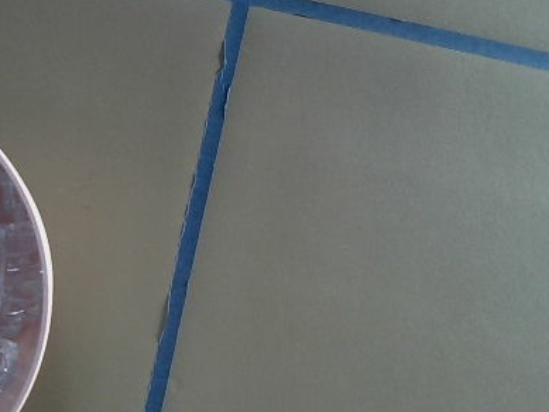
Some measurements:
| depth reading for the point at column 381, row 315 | 15 inches. |
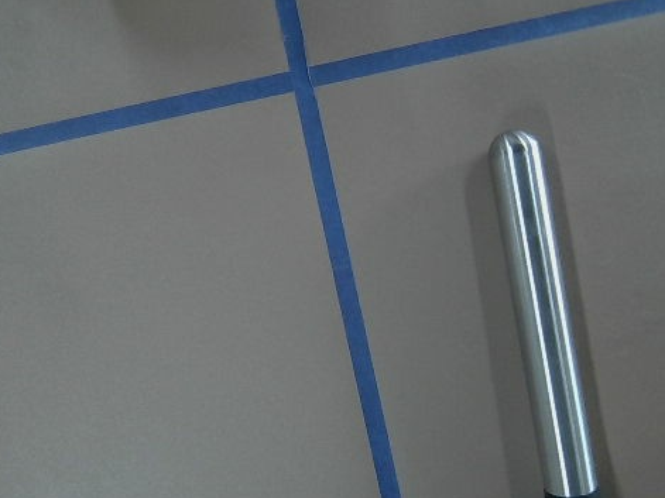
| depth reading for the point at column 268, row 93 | 13 inches. |
